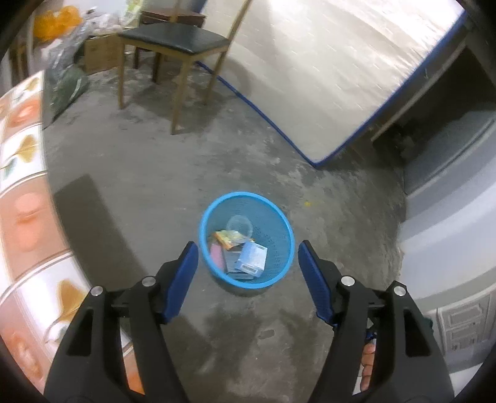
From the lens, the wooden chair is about 44.7 cm away.
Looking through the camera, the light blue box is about 51.0 cm away.
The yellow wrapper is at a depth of 59.6 cm.
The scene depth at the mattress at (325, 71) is 75.6 cm.
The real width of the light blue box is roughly 7.4 cm.
